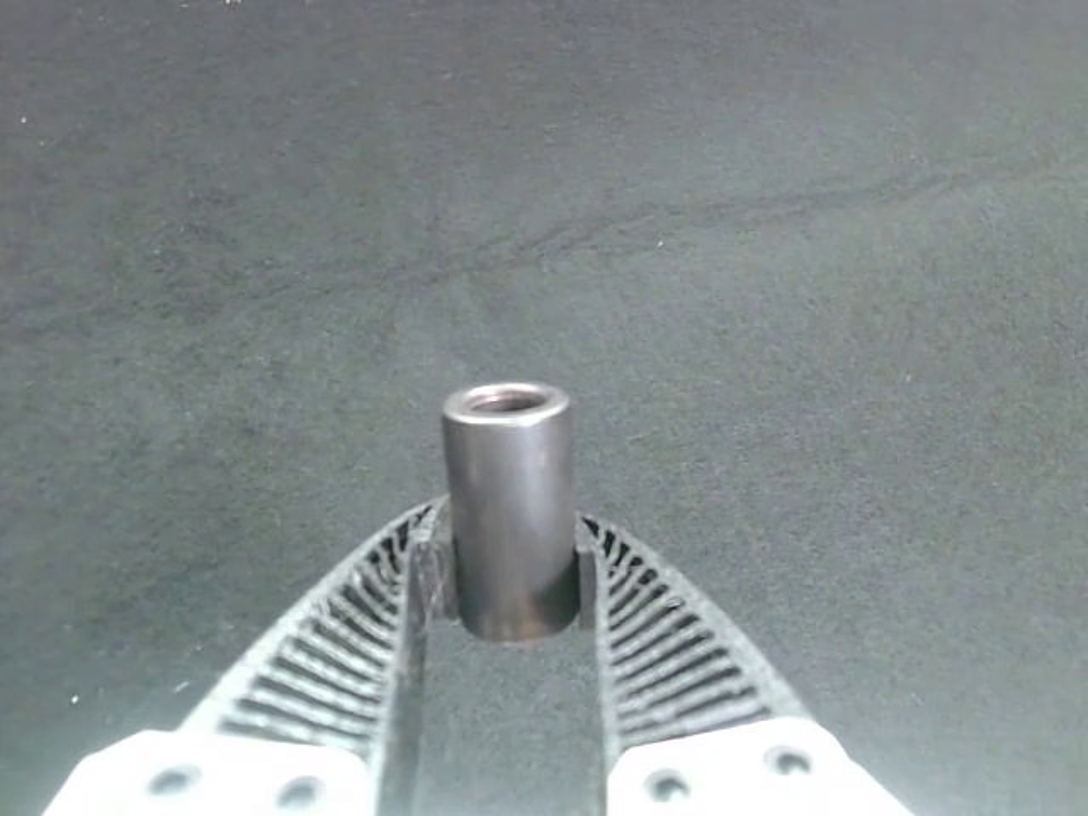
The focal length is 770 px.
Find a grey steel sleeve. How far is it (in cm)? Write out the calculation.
Position in the image: (505, 493)
Edge pixels: (505, 382), (517, 639)
Size in the image = sqrt((517 - 505)^2 + (639 - 382)^2) = 257 px
Actual size: about 3.9 cm
Depth = focal length * actual size / size in the image = 770 * 3.9 / 257 = 11.7 cm
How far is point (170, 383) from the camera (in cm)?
22.4
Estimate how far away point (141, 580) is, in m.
0.198
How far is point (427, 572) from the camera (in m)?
0.114
